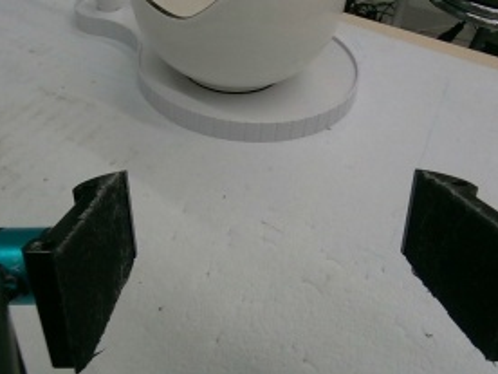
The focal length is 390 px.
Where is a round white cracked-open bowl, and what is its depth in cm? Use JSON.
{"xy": [239, 44], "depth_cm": 21.2}
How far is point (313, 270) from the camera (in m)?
0.192
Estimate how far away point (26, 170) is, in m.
0.225
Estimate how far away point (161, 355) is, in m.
0.161
